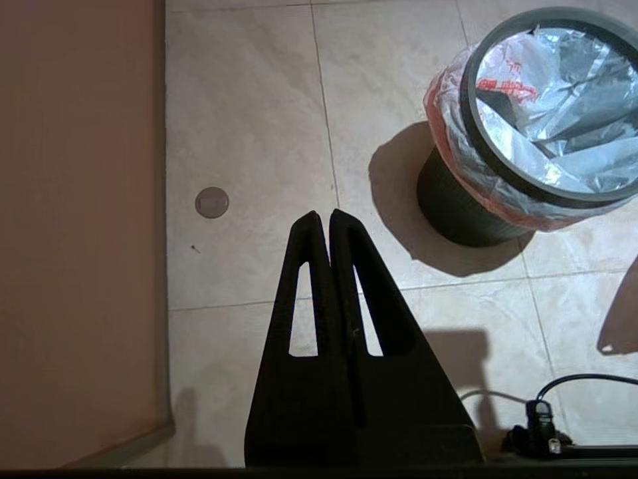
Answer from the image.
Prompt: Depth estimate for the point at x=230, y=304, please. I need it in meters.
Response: 0.703

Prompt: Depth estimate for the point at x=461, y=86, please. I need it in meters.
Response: 0.536

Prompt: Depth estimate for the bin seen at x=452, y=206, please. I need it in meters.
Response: 0.677

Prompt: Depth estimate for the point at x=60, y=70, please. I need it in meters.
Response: 0.412

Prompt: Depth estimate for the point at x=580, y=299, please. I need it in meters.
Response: 0.757

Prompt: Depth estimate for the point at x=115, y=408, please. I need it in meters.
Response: 0.468

